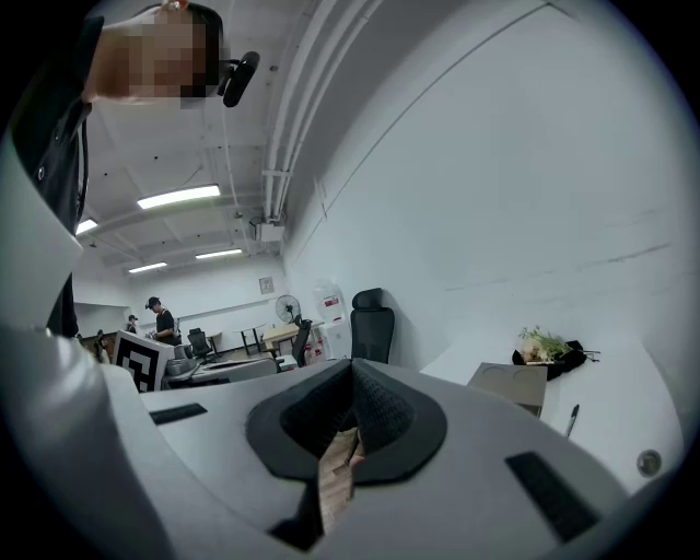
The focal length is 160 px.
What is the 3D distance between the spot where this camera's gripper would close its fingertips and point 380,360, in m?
1.179

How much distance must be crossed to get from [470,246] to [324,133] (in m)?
2.072

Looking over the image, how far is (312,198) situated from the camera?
2227 mm

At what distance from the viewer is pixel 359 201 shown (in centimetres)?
134.6

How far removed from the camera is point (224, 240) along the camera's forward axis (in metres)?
4.124

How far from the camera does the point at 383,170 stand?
104.1 cm

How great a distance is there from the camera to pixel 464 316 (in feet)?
2.428

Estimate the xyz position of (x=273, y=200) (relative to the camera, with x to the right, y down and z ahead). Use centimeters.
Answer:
(-125.5, -126.4, 242.0)

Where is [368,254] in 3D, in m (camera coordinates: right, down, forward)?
(0.149, -0.197, 1.376)

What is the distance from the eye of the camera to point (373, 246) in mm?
1298

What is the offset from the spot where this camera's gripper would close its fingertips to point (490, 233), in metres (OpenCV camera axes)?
(0.616, -0.245, 0.470)

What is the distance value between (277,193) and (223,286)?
168.77 inches

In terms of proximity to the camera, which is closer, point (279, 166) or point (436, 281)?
point (436, 281)

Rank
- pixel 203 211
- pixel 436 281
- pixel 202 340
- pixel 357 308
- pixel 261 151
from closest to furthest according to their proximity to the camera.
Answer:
pixel 436 281 → pixel 357 308 → pixel 261 151 → pixel 203 211 → pixel 202 340

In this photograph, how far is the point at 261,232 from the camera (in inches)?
134.22

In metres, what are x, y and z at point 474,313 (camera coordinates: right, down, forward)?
(0.609, 0.177, 0.691)

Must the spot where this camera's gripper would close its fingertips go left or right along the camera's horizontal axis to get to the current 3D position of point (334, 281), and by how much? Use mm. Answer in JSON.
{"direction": "left", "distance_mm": 200}

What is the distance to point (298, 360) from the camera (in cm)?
180.1

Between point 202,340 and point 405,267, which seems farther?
point 202,340

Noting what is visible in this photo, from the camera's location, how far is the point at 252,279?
5.128 metres

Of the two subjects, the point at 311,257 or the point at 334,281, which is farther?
the point at 311,257

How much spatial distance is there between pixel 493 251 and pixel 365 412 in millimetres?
814

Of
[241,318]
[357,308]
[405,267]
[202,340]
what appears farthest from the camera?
[241,318]

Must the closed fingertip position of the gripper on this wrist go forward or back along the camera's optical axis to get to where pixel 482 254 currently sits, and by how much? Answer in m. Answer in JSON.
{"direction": "forward", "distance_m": 0.517}

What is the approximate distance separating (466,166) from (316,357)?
7.721 feet

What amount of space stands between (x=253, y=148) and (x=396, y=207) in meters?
2.714

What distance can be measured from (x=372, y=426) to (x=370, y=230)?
4.327 feet
